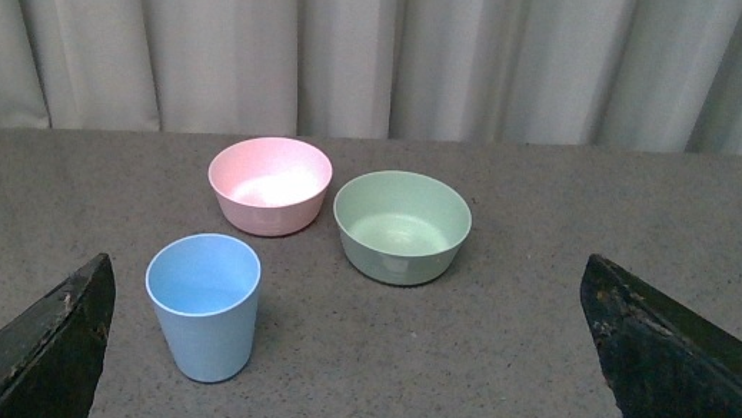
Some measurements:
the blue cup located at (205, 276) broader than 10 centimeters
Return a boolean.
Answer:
false
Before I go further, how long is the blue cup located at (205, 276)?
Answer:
10.2 centimeters
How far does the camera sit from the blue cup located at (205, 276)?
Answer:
42.7 centimeters
